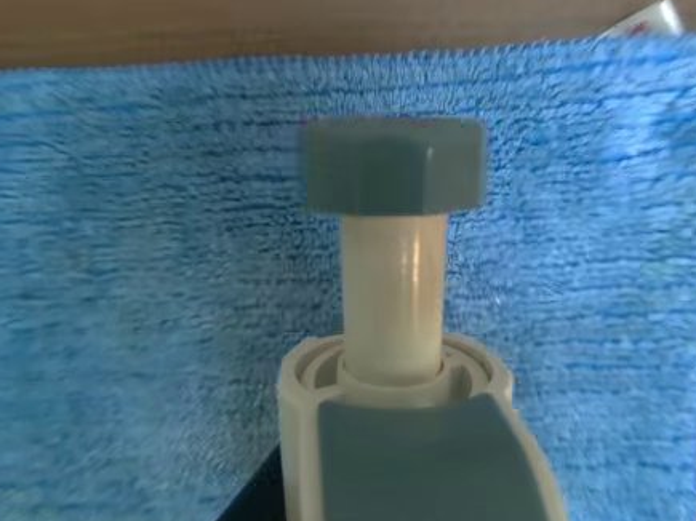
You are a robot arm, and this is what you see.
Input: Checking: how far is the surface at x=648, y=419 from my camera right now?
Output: 14 centimetres.
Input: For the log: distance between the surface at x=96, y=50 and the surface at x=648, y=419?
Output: 19 centimetres.
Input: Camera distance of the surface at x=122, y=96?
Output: 15 centimetres.
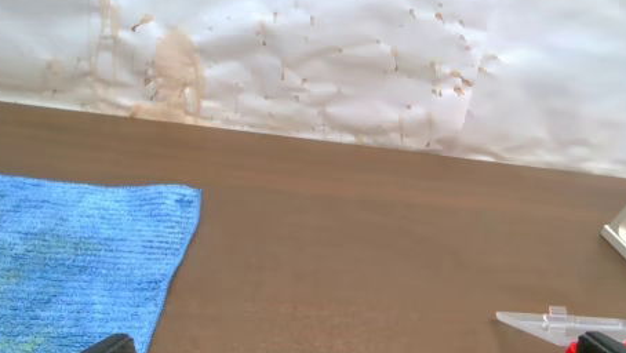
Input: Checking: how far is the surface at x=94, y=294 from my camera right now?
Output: 32 centimetres.
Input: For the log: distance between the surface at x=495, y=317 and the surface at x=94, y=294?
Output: 31 centimetres.
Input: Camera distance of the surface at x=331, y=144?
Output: 62 centimetres.
